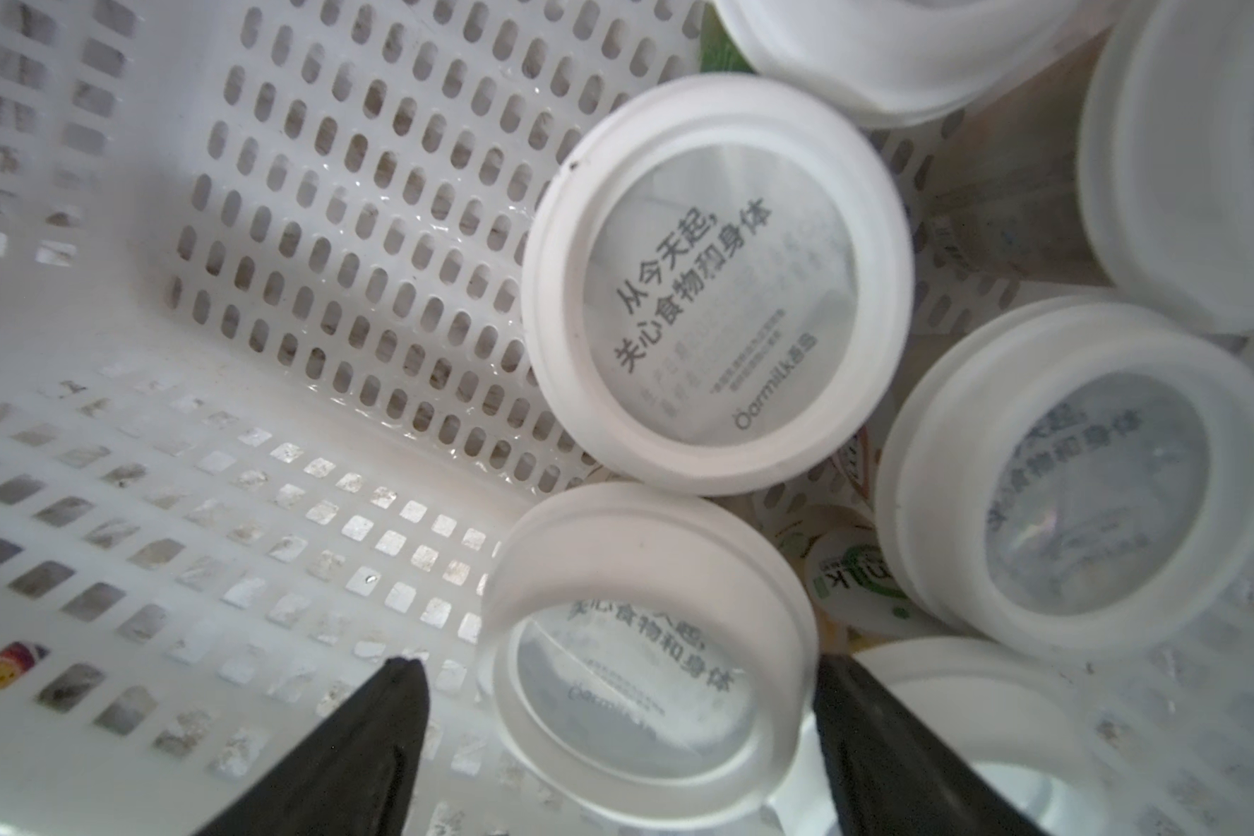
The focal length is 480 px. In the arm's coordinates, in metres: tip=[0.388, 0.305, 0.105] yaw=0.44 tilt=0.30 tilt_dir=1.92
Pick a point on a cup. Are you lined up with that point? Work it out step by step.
Cup: at (644, 721)
Going straight down, the gripper lands at: (624, 678)
Offset right in the picture ~ 0.005 m
Offset up in the picture ~ -0.011 m
Picture right, in the arm's axes = (cos(yaw), sin(yaw)) = (cos(0.44), sin(0.44)) = (0.905, 0.426)
Picture up, in the arm's axes = (-sin(yaw), cos(yaw)) = (-0.426, 0.905)
Move = offset right * picture right + offset up * picture up = 0.005 * (0.905, 0.426) + (-0.011) * (-0.426, 0.905) = (0.009, -0.008) m
Target = tip + move = (0.388, 0.305) + (0.009, -0.008) = (0.397, 0.297) m
Distance to move = sqrt(0.009**2 + (-0.008)**2) = 0.012 m
Lined up (within 0.02 m)? 0.012 < 0.02, so yes
